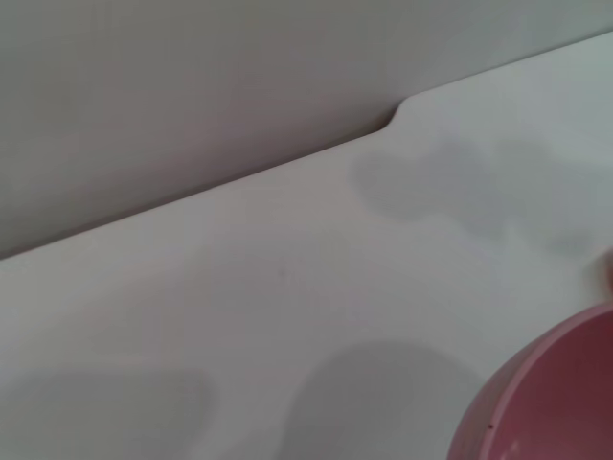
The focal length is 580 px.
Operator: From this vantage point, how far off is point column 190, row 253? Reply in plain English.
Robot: Around 35.5 cm.
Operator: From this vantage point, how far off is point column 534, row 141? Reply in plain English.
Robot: Around 49.2 cm.
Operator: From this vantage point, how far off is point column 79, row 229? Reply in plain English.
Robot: Around 38.5 cm.
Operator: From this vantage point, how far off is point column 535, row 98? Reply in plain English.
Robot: Around 53.1 cm.
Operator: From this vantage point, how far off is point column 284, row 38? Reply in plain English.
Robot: Around 36.2 cm.
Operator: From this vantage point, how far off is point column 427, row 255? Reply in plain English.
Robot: Around 39.1 cm.
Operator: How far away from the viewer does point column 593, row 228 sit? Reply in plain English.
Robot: Roughly 43.8 cm.
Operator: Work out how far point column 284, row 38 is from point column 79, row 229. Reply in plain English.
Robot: Around 18.1 cm, point to point.
